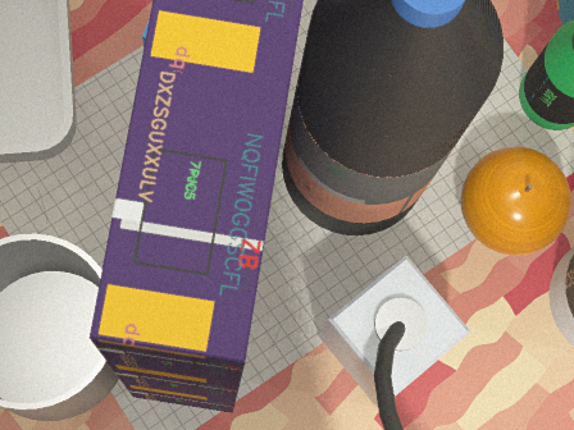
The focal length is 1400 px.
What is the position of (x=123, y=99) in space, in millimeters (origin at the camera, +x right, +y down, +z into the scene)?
(-99, -70, 848)

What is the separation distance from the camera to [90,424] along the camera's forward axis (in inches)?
31.83

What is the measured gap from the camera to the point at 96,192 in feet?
2.740

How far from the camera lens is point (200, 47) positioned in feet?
1.776

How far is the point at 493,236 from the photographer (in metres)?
0.798

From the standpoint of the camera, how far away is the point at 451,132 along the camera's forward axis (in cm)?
62.3

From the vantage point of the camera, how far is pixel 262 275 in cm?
83.0

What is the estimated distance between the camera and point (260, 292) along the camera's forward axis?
0.828 meters

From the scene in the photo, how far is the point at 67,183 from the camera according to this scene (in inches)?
32.89

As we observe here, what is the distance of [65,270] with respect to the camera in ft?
2.670
